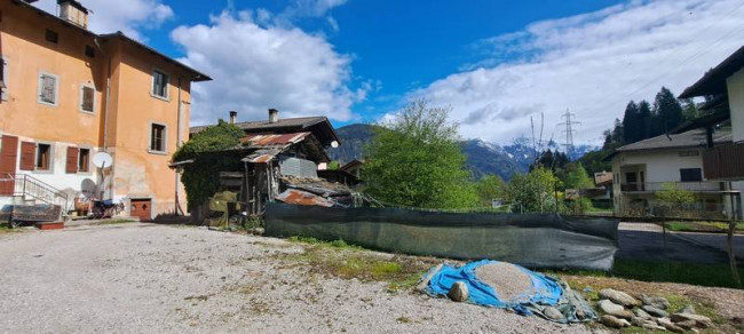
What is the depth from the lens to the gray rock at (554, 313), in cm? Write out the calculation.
Edge pixels: (543, 307), (563, 320)
Physical span across the line of sight ≈ 38.6 cm
Span in pixels = √((563 − 543)² + (320 − 307)²) = 24 px
Focal length ≈ 370 px
Distance from the camera = focal length × physical span / span in pixels = 370 × 38.6 / 24 = 595.1 cm
